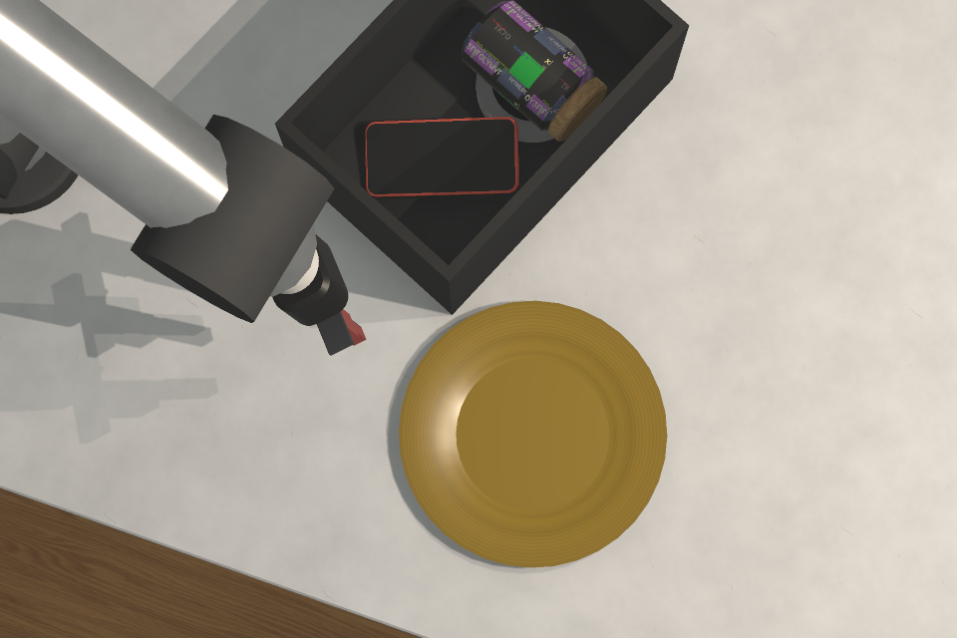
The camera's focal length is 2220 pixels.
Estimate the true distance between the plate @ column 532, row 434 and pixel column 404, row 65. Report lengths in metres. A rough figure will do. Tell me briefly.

My estimate is 0.4m.

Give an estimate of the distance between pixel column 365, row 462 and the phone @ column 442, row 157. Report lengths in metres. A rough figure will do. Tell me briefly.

approx 0.3m

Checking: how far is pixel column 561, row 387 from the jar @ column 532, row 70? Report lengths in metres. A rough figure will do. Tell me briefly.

~0.3m

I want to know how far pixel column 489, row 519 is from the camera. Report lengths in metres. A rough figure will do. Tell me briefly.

Roughly 2.0m.

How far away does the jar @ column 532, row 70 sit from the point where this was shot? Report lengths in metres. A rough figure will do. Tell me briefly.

The depth is 1.9m.

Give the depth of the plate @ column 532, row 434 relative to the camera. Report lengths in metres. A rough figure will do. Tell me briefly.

About 2.0m.

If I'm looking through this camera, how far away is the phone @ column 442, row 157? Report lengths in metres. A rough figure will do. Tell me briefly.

I'd say 2.0m.

